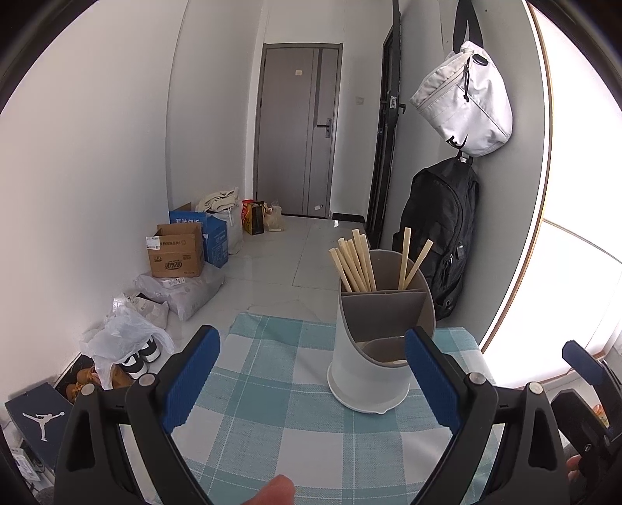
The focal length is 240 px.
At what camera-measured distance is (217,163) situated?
1711 mm

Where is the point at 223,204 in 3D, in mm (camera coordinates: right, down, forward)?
(-530, -373, 1368)

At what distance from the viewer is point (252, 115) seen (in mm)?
2093

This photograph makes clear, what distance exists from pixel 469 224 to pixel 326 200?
2145 millimetres

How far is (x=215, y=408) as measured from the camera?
240 millimetres

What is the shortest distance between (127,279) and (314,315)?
35.81 inches

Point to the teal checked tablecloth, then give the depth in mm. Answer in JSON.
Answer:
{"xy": [264, 392], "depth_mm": 276}

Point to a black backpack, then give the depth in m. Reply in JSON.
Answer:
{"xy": [439, 236], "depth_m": 0.476}

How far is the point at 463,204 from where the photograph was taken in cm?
43.9

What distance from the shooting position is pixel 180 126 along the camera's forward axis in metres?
1.100

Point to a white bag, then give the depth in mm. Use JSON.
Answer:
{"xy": [464, 101], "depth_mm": 316}

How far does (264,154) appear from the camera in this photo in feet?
7.684

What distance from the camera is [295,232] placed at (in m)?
2.091

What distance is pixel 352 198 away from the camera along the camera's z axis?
2.463m

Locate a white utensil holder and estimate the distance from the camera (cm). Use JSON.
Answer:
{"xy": [359, 372], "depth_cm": 22.6}

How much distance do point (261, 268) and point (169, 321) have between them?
0.667m

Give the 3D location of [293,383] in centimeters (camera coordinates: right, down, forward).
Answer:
(-2.3, 15.9, 29.6)

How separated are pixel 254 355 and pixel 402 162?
121.4 cm

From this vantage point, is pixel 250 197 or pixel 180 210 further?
pixel 250 197

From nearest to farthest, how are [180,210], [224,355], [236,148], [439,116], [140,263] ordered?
1. [224,355]
2. [439,116]
3. [140,263]
4. [180,210]
5. [236,148]

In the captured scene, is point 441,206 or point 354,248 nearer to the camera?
point 354,248
